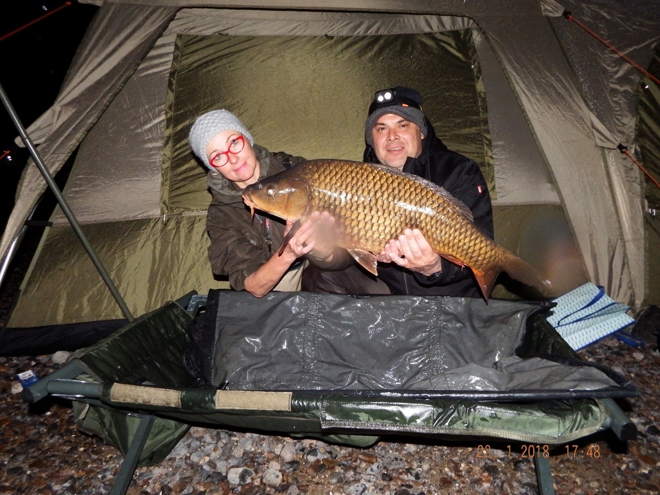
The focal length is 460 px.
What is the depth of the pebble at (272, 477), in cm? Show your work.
Edges: (262, 477), (282, 477)
Physical size: about 6.7 cm
Size in pixels = 282 - 262 = 20 px
Distance = focal length * physical size / size in pixels = 460 * 6.7 / 20 = 154.1 cm
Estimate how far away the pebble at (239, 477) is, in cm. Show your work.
Edges: (227, 476), (255, 474)
Physical size: about 9.6 cm
Size in pixels = sqrt((255 - 227)^2 + (476 - 474)^2) = 28 px
Distance = focal length * physical size / size in pixels = 460 * 9.6 / 28 = 157.7 cm
